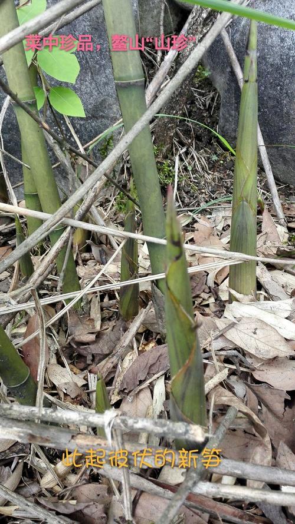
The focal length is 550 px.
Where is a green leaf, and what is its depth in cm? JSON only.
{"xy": [59, 64], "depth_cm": 67.5}
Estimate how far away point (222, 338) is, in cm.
66.8
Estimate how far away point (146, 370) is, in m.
0.656
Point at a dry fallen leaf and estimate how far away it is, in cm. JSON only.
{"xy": [258, 425], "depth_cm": 58.0}
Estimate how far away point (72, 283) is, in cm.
70.9
